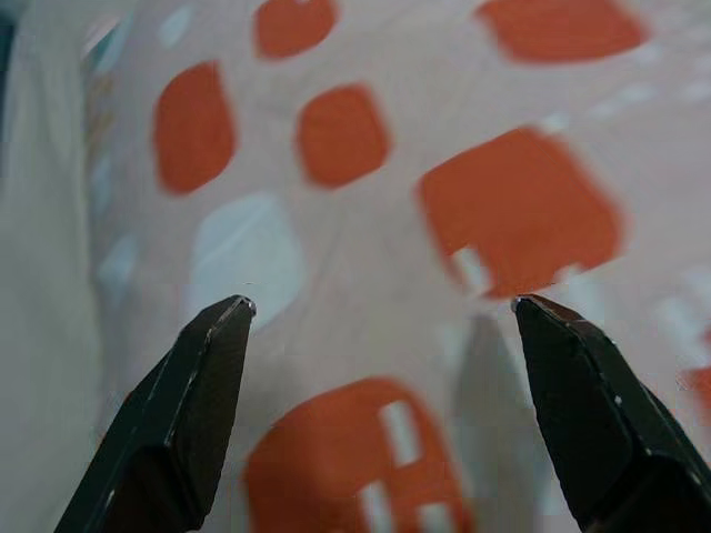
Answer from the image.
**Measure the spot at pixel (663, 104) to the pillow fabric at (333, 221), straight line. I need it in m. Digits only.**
0.122

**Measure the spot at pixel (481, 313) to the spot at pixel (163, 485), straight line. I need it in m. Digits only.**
0.102

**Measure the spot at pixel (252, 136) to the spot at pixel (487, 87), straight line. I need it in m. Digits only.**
0.106

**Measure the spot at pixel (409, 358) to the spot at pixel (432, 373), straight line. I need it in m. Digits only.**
0.009

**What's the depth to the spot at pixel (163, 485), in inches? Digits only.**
2.7

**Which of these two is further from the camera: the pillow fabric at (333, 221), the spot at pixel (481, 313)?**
pillow fabric at (333, 221)

